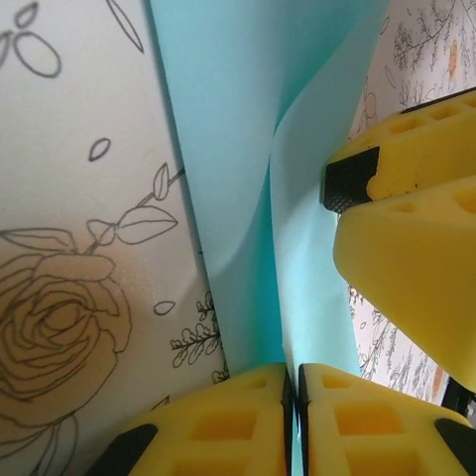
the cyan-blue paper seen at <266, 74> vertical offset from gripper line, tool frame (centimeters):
up by 6.7
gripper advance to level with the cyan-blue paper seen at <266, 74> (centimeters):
2.1
